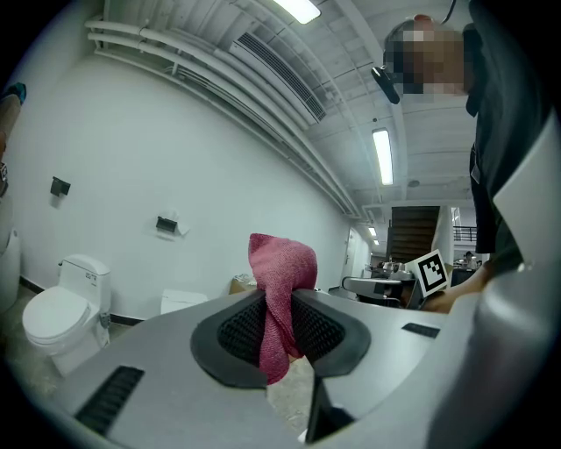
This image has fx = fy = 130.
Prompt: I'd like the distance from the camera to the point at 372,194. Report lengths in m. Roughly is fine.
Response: Approximately 2.74 m.

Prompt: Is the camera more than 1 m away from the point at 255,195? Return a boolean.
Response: True

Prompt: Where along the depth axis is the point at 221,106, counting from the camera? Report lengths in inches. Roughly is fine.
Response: Approximately 46 in.

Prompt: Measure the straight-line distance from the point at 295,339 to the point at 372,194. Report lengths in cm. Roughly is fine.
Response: Approximately 355 cm.

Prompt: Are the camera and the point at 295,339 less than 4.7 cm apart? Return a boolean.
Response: False

